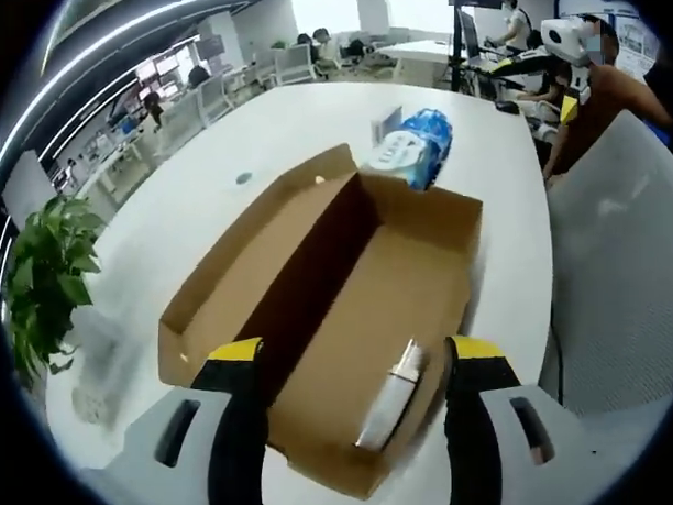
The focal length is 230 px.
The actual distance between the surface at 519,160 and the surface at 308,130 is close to fifty-two centimetres.
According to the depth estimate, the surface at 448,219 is twenty-five centimetres from the camera.
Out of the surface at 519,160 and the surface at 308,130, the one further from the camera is the surface at 308,130.
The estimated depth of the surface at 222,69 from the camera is two hundred eighty-seven centimetres.
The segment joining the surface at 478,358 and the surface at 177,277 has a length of forty-three centimetres.
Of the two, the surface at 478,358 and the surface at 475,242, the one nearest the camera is the surface at 478,358.
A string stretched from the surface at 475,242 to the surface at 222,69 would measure four hundred seventy-nine centimetres.
